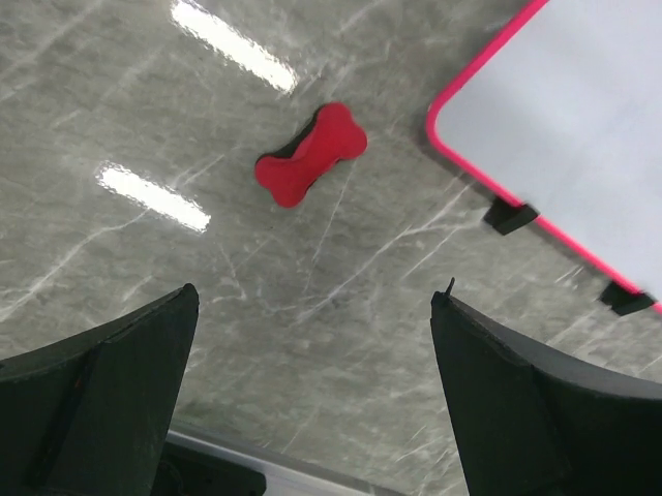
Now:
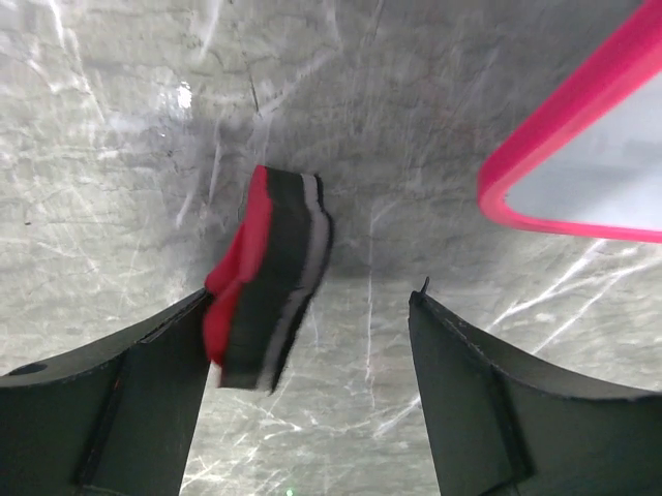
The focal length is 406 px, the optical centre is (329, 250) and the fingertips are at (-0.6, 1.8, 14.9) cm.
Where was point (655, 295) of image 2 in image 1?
[469, 250]
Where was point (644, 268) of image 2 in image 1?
[466, 228]
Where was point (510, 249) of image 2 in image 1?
[415, 188]
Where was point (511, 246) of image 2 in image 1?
[416, 187]
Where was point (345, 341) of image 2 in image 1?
[316, 219]
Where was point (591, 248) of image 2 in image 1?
[448, 204]
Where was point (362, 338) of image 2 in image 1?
[326, 221]
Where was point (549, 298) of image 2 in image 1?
[424, 231]
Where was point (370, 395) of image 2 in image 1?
[308, 276]
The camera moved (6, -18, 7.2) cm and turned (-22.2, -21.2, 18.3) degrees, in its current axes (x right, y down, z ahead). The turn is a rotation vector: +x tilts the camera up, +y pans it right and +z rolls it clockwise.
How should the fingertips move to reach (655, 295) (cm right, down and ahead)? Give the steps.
In image 1: (469, 250)
Lens distortion: small
Without the rotation = (469, 250) rotated by (22.2, 21.2, -18.3) degrees = (662, -31)
Disparity in y = -31 - 295 = -326 px
Pixels from centre = -31 - 250 = -281 px
Depth = (focal length * move down - pixels from centre * move ahead) / disparity = (406 * (-18) - (-281) * 7.2) / (-326) = (-7308 - (-2023.2)) / (-326) = -5284.8 / (-326) = 16.2 cm
Right of the camera ≈ 13.2 cm
Down from the camera ≈ 1.8 cm
From the fingertips = (right, down, depth) - fingertips = (13.2, 1.8, 16.2) - (-0.6, 1.8, 14.9) = (13.8, 0.0, 1.3) cm
Between the fingers? no
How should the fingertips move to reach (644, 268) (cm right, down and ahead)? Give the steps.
In image 1: (466, 228)
Lens distortion: small
Without the rotation = (466, 228) rotated by (22.2, 21.2, -18.3) degrees = (653, -63)
Disparity in y = -63 - 268 = -331 px
Pixels from centre = -63 - 250 = -313 px
Depth = (focal length * move down - pixels from centre * move ahead) / disparity = (406 * (-18) - (-313) * 7.2) / (-331) = (-7308 - (-2253.6)) / (-331) = -5054.4 / (-331) = 15.3 cm
Right of the camera ≈ 12.1 cm
Down from the camera ≈ 0.7 cm
From the fingertips = (right, down, depth) - fingertips = (12.1, 0.7, 15.3) - (-0.6, 1.8, 14.9) = (12.7, -1.1, 0.4) cm
Between the fingers? no
